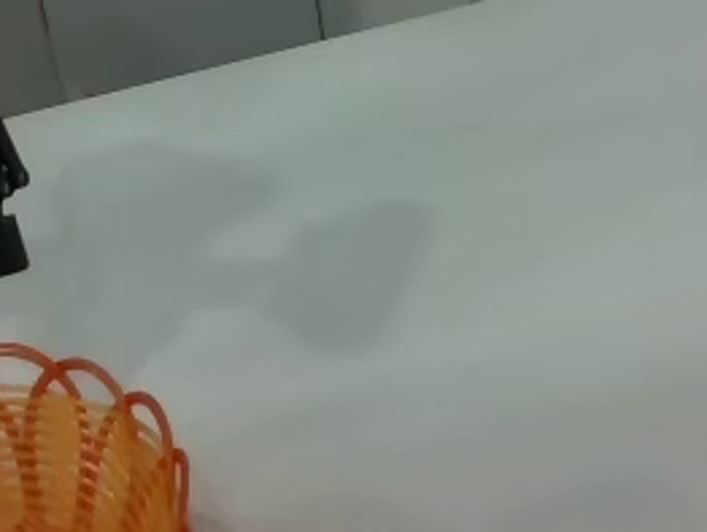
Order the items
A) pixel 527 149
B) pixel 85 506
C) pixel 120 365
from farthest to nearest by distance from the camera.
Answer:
pixel 527 149 → pixel 120 365 → pixel 85 506

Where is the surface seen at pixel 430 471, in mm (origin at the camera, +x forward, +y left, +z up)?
(508, -24, -63)

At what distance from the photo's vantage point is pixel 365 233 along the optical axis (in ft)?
2.094

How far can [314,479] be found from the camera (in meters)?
0.511

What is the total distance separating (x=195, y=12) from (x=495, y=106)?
121.2 centimetres

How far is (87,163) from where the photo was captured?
713 millimetres

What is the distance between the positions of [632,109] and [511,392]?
8.43 inches

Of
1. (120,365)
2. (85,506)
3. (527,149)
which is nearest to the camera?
(85,506)

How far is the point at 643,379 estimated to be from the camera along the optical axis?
539 millimetres

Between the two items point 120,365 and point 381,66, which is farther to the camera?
point 381,66

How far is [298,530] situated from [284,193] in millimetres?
213

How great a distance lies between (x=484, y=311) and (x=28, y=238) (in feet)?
0.643

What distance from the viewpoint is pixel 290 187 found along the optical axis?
2.215ft

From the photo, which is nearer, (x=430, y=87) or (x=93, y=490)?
(x=93, y=490)

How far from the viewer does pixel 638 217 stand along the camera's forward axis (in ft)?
2.063

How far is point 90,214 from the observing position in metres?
0.673

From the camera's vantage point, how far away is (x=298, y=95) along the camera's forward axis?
75.3cm

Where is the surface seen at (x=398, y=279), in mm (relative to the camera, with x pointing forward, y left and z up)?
(606, -17, -5)

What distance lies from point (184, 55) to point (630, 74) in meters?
1.227

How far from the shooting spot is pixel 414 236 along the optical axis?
2.076ft

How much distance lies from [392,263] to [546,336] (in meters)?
0.076

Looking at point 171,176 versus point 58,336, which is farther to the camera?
point 171,176

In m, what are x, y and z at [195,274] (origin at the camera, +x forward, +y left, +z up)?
(0.624, 0.060, -0.003)
